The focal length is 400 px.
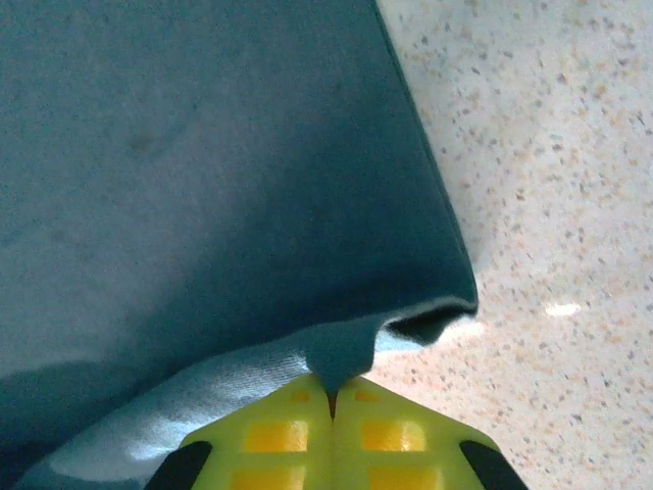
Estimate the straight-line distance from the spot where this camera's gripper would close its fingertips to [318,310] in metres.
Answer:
0.102

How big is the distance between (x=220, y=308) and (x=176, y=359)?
47mm

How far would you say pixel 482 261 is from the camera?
17.2 centimetres

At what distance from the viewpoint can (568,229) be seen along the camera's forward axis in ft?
0.528

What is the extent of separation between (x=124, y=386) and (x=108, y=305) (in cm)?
5.4

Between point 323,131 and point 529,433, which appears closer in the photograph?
point 323,131

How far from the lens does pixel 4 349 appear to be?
246 millimetres

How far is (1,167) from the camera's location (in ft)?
0.662

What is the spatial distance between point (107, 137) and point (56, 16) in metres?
0.052

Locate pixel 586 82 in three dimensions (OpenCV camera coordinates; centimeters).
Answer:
(9.3, -6.0, 14.3)

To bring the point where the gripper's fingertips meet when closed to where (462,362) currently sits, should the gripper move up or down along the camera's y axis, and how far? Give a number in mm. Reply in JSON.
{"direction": "down", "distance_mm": 20}

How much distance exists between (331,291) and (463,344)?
6.7 cm

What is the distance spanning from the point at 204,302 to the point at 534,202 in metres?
0.161

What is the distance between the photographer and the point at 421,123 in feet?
0.517

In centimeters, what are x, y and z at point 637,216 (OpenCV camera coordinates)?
(12.1, -1.3, 15.5)

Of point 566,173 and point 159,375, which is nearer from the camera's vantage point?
point 566,173

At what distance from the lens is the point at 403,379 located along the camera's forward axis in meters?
0.201

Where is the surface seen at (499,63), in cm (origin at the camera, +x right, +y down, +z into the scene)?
(6.3, -6.8, 14.6)

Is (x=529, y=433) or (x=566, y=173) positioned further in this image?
(x=529, y=433)

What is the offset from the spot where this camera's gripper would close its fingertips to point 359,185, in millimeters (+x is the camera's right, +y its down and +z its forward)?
(12, -62, 77)

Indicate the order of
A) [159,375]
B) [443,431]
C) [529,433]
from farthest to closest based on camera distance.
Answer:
[159,375] > [529,433] > [443,431]

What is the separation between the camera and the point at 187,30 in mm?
162

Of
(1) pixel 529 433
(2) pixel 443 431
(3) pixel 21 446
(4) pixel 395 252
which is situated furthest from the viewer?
(3) pixel 21 446

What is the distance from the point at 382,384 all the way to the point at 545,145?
133 millimetres

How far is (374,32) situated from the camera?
14.9cm

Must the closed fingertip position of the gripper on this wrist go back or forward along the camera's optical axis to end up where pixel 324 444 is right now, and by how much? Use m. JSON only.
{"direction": "back", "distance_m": 0.028}

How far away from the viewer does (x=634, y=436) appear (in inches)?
7.37
